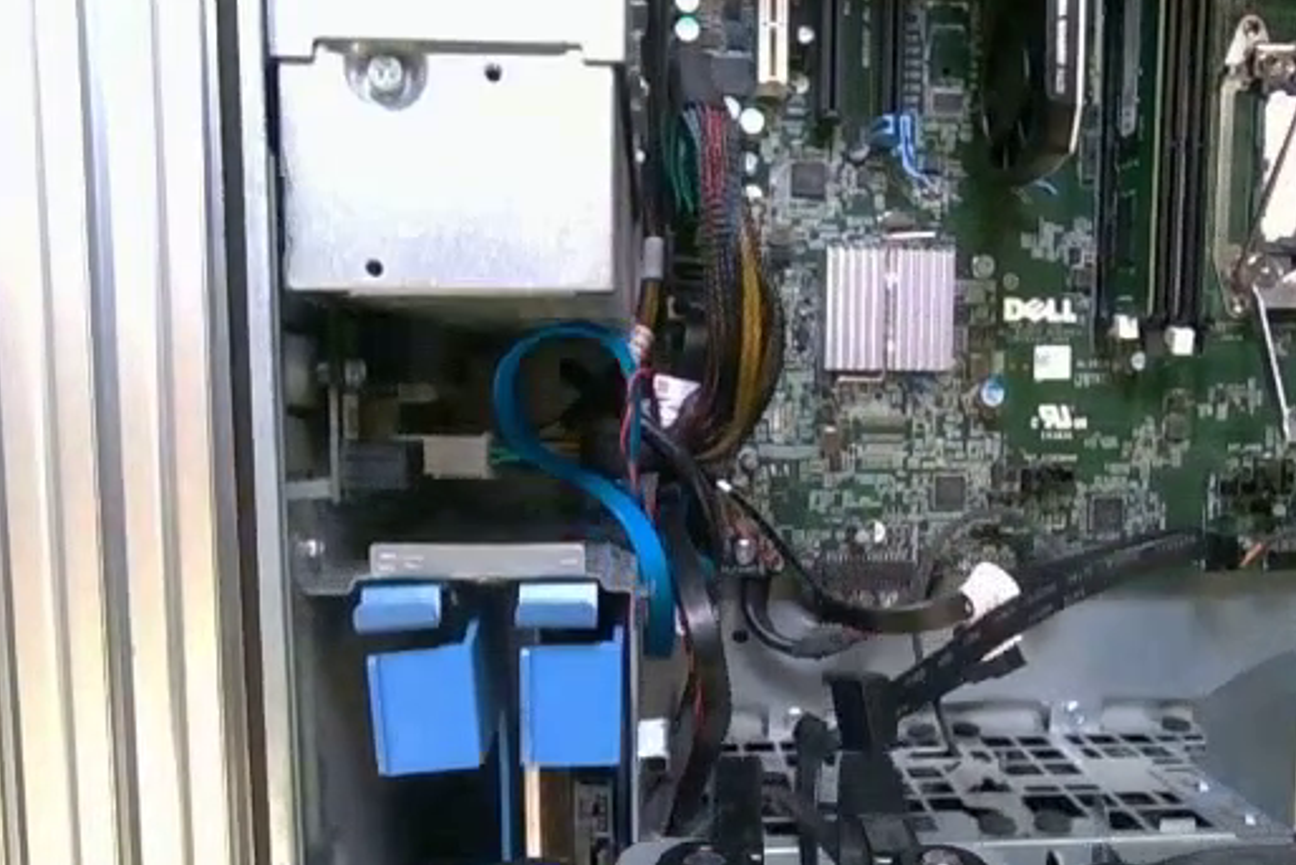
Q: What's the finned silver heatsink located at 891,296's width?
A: approx. 4.3 centimeters
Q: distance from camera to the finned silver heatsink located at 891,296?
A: approx. 33.1 centimeters
